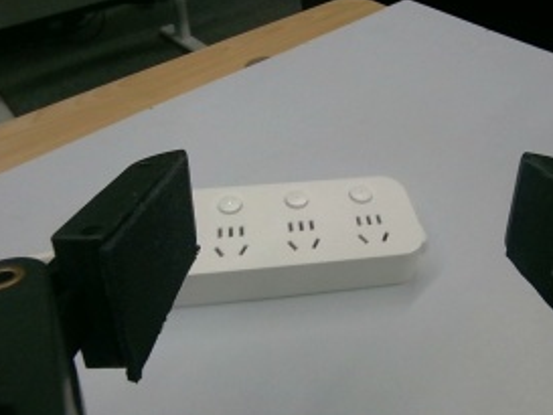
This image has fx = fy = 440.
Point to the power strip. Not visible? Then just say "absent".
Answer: (290, 233)
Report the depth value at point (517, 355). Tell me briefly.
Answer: Point (517, 355) has a depth from the camera of 0.238 m.
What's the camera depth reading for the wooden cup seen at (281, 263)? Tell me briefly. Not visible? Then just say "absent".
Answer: absent
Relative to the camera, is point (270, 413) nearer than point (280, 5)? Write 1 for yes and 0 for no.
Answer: 1
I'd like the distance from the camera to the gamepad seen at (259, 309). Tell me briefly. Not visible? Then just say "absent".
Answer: absent
